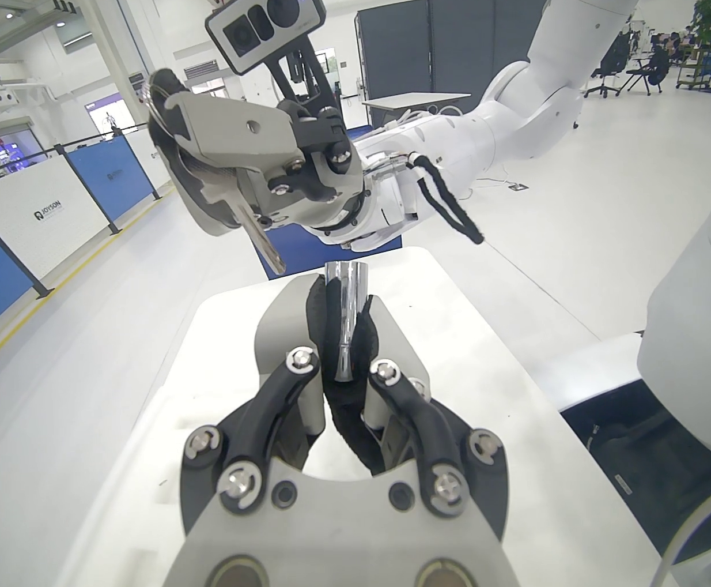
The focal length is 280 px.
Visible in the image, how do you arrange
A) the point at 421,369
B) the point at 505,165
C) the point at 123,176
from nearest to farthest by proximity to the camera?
1. the point at 421,369
2. the point at 505,165
3. the point at 123,176

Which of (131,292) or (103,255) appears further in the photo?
(103,255)

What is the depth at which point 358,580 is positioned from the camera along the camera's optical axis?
0.045m

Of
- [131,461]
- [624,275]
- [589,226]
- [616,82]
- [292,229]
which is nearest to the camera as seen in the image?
[131,461]

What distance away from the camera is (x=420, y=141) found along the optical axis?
283mm

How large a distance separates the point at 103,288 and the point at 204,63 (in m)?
5.756

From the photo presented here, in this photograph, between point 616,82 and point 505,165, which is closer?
point 505,165

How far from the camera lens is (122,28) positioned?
3.550 meters

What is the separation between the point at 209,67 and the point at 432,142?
763.4 cm

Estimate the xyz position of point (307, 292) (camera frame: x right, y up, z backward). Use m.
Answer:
(-0.020, 0.001, -0.113)

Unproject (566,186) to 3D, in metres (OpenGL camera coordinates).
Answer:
(1.729, 0.878, -2.263)

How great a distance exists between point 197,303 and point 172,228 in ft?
6.487

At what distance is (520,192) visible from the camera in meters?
2.319

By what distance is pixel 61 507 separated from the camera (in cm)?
86.7

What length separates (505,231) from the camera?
1888mm

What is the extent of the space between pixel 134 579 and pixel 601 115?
5909mm

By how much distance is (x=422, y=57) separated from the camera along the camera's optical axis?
10.944 ft

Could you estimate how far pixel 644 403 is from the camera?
1.917ft

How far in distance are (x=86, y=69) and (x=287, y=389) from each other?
6980 millimetres

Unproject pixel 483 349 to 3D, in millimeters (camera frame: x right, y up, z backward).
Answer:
(201, -88, -433)

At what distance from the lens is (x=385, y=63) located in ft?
10.978

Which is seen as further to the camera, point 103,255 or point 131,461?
point 103,255

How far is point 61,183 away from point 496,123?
4.564 metres
